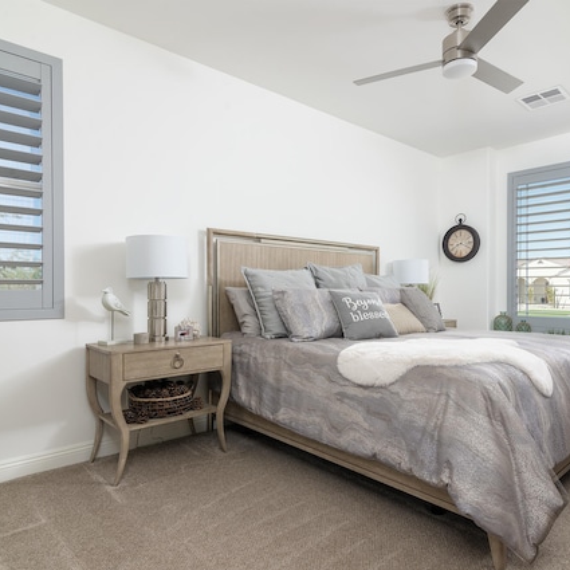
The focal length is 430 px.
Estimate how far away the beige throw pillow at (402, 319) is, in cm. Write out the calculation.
Edge pixels: (383, 304), (425, 331)
Actual size: about 36.5 cm
Apparent size = sqrt((425 - 383)^2 + (331 - 304)^2) = 50 px
Depth = focal length * actual size / apparent size = 430 * 36.5 / 50 = 313.9 cm
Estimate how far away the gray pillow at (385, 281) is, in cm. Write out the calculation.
Edge pixels: (366, 282), (400, 284)
Actual size: about 29.2 cm
Apparent size = sqrt((400 - 366)^2 + (284 - 282)^2) = 34 px
Depth = focal length * actual size / apparent size = 430 * 29.2 / 34 = 369.3 cm
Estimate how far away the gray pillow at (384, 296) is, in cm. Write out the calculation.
Edge pixels: (363, 291), (400, 292)
Actual size: about 29.4 cm
Apparent size = sqrt((400 - 363)^2 + (292 - 291)^2) = 37 px
Depth = focal length * actual size / apparent size = 430 * 29.4 / 37 = 341.7 cm
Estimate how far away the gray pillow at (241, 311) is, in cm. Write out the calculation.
Edge pixels: (235, 287), (253, 336)
Actual size: about 36.1 cm
Apparent size = sqrt((253 - 235)^2 + (336 - 287)^2) = 52 px
Depth = focal length * actual size / apparent size = 430 * 36.1 / 52 = 298.5 cm
